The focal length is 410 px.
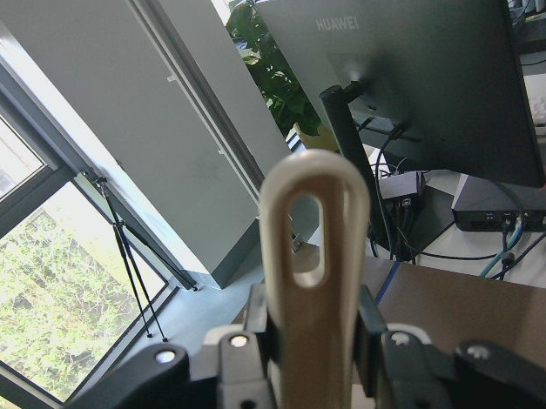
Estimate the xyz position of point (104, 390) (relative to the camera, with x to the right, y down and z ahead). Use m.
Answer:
(-0.037, 0.041, 0.090)

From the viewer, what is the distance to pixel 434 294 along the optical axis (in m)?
0.58

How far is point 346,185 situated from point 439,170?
2.786ft

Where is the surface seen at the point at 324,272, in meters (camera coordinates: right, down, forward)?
(0.016, 0.022, 0.130)

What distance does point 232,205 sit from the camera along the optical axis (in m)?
2.05

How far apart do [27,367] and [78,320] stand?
0.898ft

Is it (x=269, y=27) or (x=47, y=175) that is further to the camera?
(x=47, y=175)

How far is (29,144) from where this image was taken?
1.66m

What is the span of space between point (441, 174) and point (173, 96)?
125.9 centimetres

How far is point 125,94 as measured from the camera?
5.300 ft

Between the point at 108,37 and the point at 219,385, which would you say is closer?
the point at 219,385

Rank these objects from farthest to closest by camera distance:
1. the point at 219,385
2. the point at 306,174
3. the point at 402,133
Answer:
the point at 402,133 → the point at 306,174 → the point at 219,385

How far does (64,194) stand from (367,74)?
1.63 metres

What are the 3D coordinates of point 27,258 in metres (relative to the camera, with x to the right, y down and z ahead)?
(-1.062, 0.232, 1.776)

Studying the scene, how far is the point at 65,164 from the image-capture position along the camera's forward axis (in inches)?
69.56

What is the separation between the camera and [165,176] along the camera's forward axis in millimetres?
1771

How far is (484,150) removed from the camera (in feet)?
1.84

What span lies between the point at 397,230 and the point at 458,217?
0.11 meters

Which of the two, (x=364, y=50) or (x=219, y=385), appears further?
(x=364, y=50)

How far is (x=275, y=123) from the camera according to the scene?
229.7 centimetres

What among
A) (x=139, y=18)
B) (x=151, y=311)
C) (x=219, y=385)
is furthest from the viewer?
(x=151, y=311)

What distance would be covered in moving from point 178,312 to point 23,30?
1401 mm

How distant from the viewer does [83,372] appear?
6.527 feet
